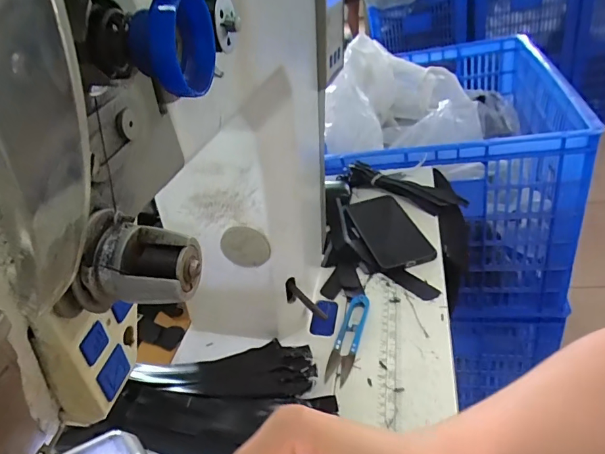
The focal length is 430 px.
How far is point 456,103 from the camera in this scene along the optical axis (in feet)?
3.405

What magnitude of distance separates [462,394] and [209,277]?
3.029 ft

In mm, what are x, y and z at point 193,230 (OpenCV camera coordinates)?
(-102, 3, 399)

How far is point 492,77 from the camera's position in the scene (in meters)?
1.309

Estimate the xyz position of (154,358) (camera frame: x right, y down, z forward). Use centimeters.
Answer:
(-16.2, 14.5, 47.1)

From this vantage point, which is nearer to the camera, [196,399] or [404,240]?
[196,399]

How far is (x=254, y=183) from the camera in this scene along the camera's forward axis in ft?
1.176

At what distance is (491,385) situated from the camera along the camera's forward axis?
103.5cm

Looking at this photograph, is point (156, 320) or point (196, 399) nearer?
point (196, 399)

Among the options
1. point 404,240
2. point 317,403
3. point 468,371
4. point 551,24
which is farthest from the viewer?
point 551,24

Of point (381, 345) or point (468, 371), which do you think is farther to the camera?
point (468, 371)

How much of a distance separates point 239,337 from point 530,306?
0.678 meters

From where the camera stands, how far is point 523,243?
810 mm

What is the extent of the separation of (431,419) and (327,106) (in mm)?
661

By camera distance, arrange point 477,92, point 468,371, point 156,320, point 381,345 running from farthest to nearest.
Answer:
1. point 477,92
2. point 468,371
3. point 156,320
4. point 381,345

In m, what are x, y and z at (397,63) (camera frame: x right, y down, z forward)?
(0.234, -0.403, 1.060)

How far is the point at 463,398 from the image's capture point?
1.112 m

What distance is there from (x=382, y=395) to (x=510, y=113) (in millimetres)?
1016

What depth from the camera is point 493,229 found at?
809 mm

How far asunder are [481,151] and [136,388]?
61.9 cm

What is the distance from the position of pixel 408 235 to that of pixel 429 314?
0.133 m

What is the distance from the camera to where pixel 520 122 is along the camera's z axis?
3.878 feet

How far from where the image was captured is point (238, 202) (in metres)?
0.373
